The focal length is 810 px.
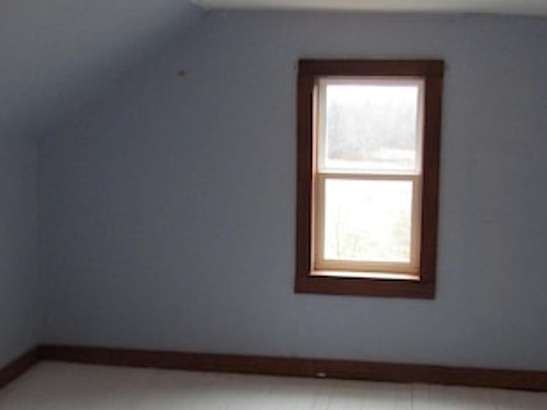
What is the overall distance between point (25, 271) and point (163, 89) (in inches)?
48.9

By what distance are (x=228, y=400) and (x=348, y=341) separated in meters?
0.74

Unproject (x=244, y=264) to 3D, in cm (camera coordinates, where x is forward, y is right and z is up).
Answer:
(439, -16, -32)

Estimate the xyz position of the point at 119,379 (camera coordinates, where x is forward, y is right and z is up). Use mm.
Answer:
(4340, -824, -932)

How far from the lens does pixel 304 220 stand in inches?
169

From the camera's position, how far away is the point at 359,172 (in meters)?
4.33

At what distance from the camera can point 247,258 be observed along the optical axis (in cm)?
439

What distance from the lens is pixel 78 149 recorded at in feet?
14.8

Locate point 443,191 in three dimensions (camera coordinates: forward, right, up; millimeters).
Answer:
(4170, 886, 68)

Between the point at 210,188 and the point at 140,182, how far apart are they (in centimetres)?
40

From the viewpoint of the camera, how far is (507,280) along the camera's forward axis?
13.6 feet

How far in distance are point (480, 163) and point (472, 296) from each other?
2.28ft

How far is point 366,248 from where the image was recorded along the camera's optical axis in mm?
4407

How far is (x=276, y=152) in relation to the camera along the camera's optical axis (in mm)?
4305

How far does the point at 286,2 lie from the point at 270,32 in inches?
12.3

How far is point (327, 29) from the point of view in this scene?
4197 mm

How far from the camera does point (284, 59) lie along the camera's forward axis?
424 centimetres

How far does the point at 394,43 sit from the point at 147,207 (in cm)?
158
